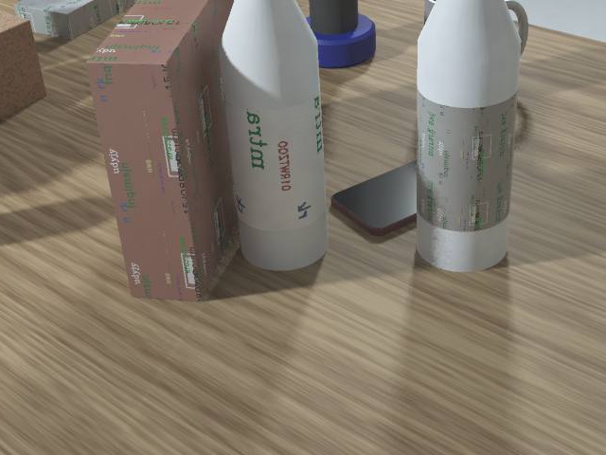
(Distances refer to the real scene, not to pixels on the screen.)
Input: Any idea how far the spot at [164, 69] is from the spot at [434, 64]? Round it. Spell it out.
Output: twenty centimetres
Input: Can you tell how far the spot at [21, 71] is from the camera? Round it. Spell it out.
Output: one hundred ten centimetres
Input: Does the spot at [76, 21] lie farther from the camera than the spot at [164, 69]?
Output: yep
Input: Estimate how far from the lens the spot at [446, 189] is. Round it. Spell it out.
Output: seventy-eight centimetres
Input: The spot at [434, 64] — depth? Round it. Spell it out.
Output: seventy-three centimetres
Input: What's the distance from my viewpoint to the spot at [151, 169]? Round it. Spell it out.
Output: seventy-four centimetres
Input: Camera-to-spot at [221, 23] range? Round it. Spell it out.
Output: eighty-two centimetres
